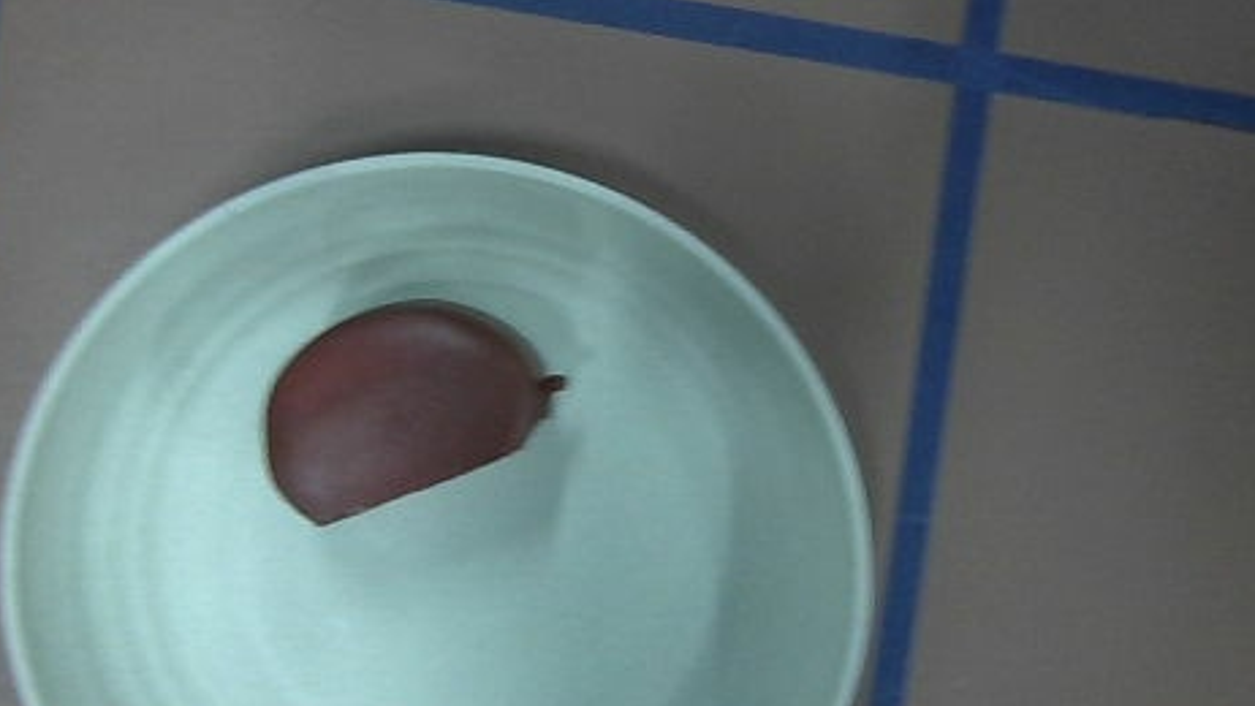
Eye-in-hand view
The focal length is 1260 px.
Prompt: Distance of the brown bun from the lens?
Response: Depth: 28.2 centimeters.

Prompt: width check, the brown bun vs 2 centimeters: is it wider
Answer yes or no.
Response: Yes

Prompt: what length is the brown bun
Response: 6.3 centimeters.

